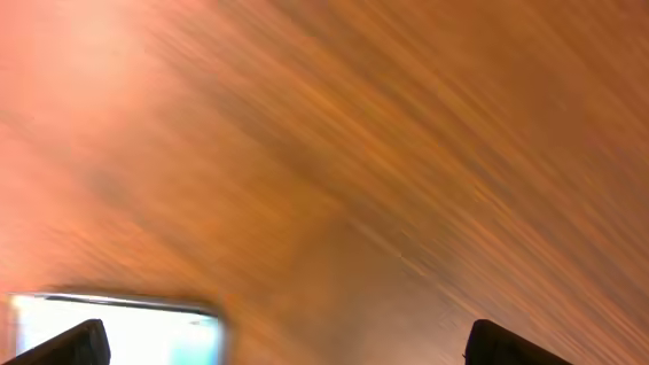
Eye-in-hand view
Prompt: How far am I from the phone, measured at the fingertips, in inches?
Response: Approx. 2.8 in.

